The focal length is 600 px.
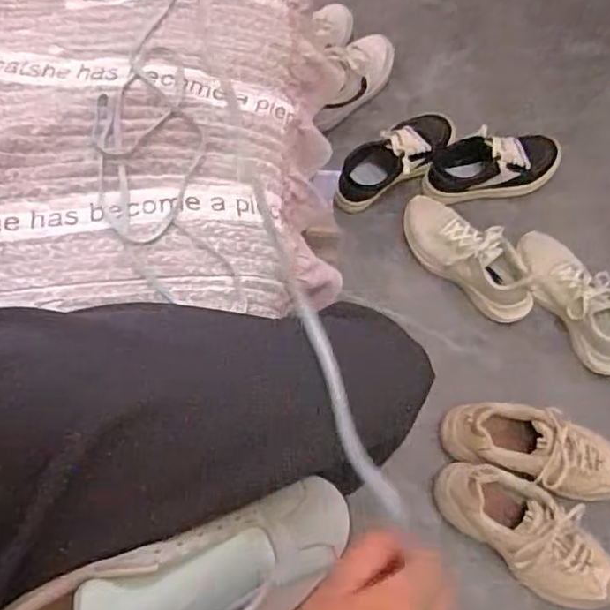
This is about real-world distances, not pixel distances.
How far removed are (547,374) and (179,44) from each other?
0.724 meters

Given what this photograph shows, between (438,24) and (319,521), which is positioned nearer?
(319,521)

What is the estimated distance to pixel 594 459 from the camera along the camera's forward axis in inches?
33.36

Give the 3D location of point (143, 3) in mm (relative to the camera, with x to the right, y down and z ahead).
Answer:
(-158, -295, 583)

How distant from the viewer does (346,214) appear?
3.408 ft

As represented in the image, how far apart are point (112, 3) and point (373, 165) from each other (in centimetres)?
52.7

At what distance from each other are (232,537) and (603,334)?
717 mm

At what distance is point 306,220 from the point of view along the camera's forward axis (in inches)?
25.31

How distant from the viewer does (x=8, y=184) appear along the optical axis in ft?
1.706

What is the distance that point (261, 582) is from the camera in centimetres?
39.9

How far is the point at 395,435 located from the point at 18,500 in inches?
10.88

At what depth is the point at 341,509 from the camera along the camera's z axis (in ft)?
1.463

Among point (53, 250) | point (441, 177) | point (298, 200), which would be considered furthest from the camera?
point (441, 177)

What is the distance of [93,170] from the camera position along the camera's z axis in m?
0.527

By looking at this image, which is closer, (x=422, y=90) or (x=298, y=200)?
(x=298, y=200)

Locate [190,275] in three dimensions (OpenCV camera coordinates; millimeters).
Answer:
(-97, -25, 510)

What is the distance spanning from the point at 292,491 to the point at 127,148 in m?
0.325

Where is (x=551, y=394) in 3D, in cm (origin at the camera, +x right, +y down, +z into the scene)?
(38.2, 13.8, 94.1)

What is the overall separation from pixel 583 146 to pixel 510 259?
380 mm

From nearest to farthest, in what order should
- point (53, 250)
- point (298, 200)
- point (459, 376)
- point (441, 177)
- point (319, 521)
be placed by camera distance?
1. point (319, 521)
2. point (53, 250)
3. point (298, 200)
4. point (459, 376)
5. point (441, 177)

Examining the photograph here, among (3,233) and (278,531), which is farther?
(3,233)

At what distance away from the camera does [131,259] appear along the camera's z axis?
19.81 inches

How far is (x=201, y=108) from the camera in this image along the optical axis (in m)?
0.556
